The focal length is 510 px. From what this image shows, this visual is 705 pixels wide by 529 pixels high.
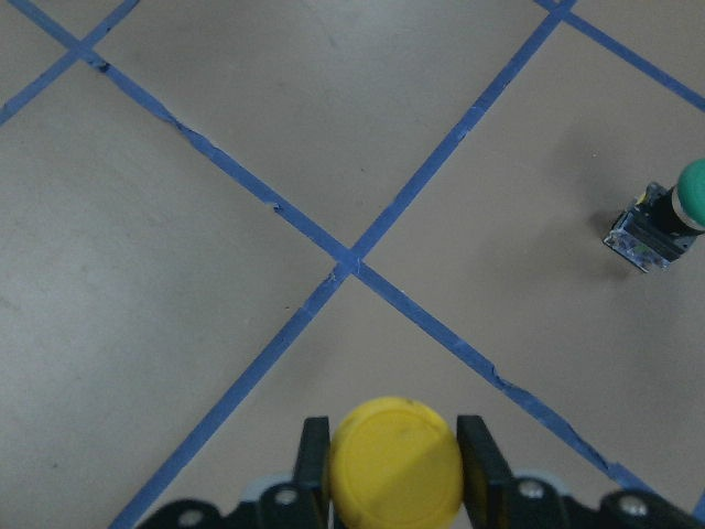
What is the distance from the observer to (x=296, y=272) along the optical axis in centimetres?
31.0

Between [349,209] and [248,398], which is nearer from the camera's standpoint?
[248,398]

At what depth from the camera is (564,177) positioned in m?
0.33

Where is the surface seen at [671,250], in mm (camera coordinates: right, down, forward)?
(175, -8, 283)

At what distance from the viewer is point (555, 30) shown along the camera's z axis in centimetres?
36.0

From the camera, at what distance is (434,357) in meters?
0.30

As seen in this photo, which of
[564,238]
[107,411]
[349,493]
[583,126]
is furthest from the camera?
[583,126]

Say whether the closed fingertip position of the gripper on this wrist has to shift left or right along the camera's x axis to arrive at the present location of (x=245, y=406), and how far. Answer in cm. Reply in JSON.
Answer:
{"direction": "left", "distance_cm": 7.3}

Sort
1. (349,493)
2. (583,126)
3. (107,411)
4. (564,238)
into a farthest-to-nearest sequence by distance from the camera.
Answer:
(583,126) → (564,238) → (107,411) → (349,493)

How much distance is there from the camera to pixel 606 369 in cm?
29.7

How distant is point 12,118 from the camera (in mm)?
335

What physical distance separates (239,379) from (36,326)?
0.406 feet

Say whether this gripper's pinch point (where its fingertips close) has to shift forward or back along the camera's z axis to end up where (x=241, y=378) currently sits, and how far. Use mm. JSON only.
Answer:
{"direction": "forward", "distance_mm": 132}

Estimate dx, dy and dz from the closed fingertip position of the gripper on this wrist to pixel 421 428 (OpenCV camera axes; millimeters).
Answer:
(7, -12, -16)

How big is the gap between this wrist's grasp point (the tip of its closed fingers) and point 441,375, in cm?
14.0

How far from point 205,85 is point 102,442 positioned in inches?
9.06

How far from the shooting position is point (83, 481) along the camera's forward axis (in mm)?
276

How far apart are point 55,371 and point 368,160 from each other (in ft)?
0.74

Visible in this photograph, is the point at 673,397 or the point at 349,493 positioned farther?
the point at 673,397

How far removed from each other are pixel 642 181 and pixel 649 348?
108mm

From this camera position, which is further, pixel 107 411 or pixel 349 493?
pixel 107 411

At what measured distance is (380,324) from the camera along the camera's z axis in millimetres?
302

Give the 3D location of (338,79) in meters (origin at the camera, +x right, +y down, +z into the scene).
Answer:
(-0.011, -0.125, 0.346)

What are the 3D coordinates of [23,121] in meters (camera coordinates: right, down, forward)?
(-0.217, -0.094, 0.334)

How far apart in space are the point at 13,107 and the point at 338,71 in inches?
8.54

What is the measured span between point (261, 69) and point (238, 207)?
0.10 metres

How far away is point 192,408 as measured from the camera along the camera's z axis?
28.8cm
